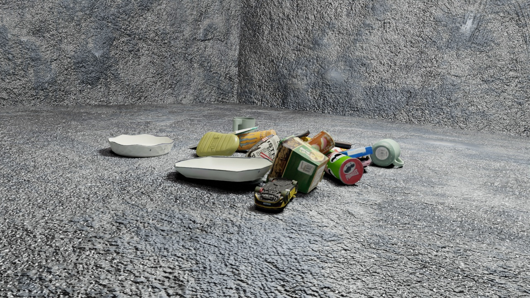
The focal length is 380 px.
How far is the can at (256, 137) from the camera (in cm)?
132.9
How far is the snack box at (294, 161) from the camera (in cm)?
91.7
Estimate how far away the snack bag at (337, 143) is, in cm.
132.6
